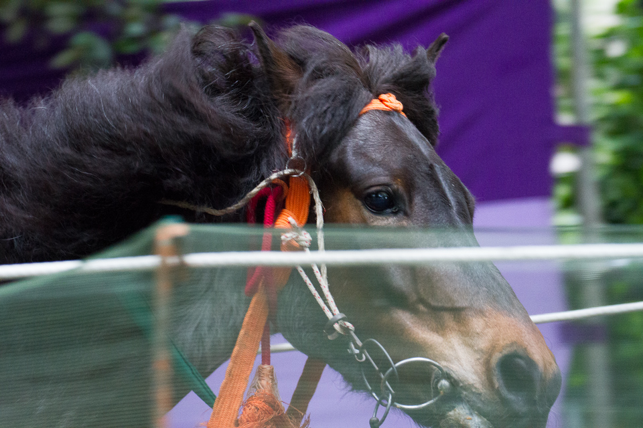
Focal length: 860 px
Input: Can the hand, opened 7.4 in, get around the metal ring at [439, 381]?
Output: Yes.
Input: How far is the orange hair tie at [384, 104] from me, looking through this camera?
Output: 47.0 in.
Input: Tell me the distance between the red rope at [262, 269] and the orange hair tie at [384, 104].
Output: 13.2 in.
